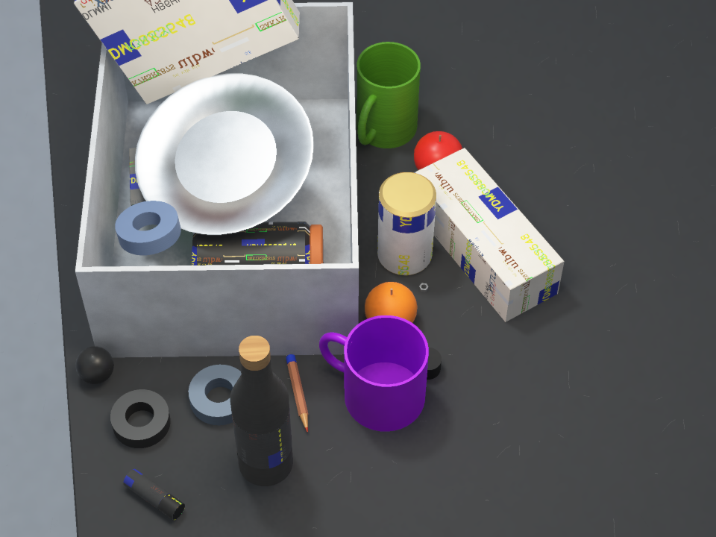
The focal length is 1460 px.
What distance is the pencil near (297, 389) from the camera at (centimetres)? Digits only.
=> 165
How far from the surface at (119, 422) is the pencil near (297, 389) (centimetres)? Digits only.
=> 20
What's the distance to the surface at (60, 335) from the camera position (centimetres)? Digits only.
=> 255
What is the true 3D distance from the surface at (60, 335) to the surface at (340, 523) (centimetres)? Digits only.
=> 112
